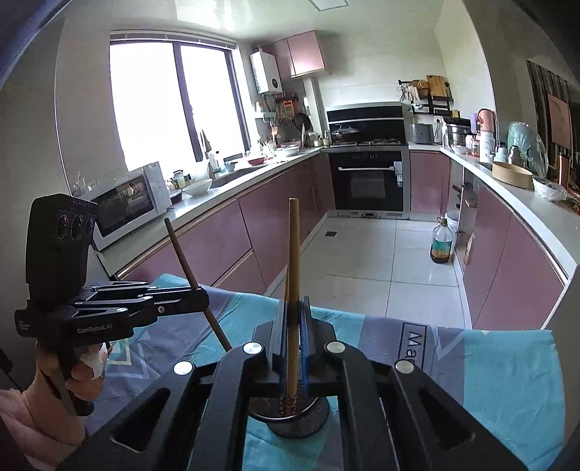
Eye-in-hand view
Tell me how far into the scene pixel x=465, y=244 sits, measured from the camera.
It's 47.2 inches away.

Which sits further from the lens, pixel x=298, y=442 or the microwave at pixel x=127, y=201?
Probably the microwave at pixel x=127, y=201.

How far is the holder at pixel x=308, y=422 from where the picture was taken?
Estimated at 6.4 inches.

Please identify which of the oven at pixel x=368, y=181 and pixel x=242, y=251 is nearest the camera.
Pixel x=242, y=251 sits closer.

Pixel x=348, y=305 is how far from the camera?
I'd say 48.5 inches.

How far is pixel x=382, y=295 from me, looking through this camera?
Around 48.4 inches.

